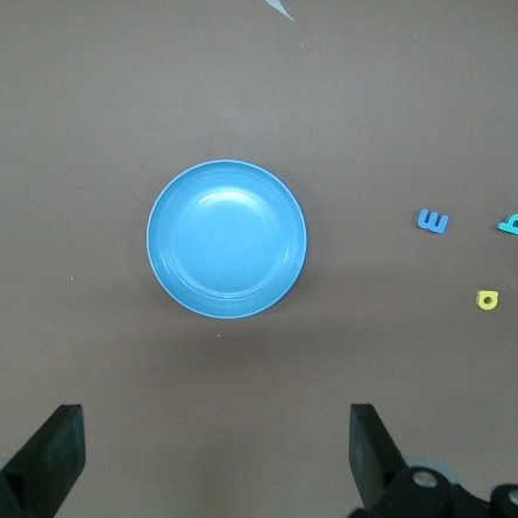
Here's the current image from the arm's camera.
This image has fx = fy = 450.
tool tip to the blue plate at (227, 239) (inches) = 16.4
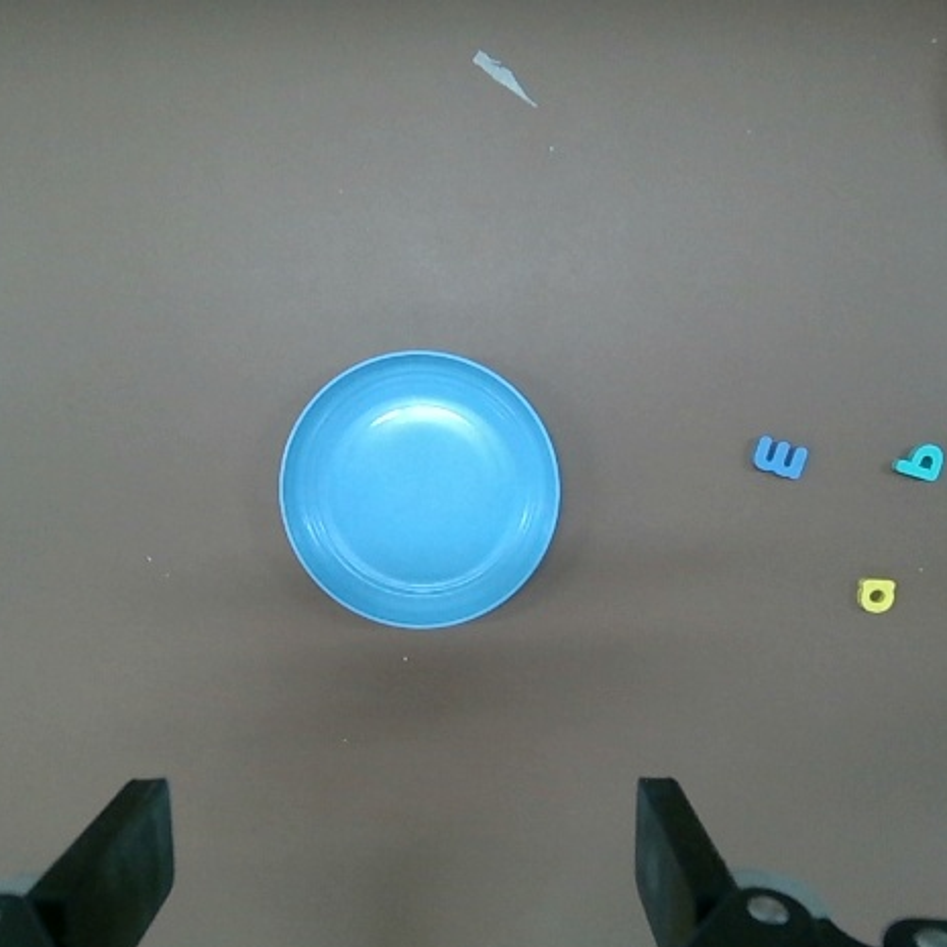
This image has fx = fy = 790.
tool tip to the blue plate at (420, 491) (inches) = 16.4
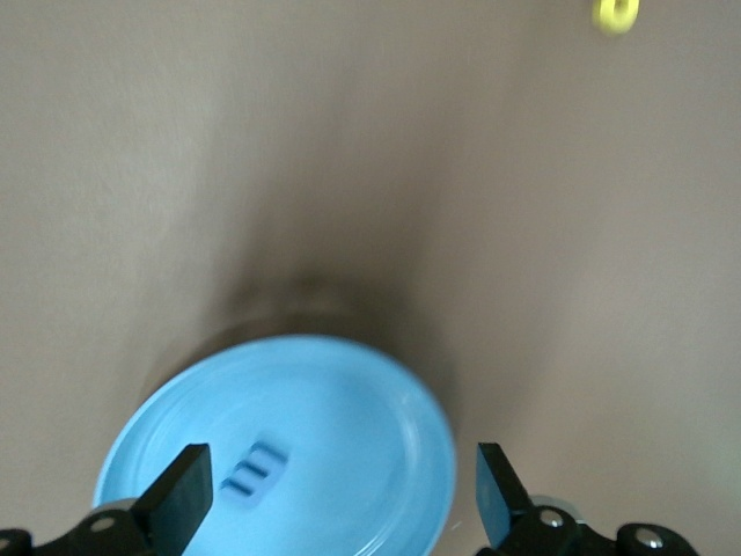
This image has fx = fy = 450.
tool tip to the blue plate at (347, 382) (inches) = 3.8
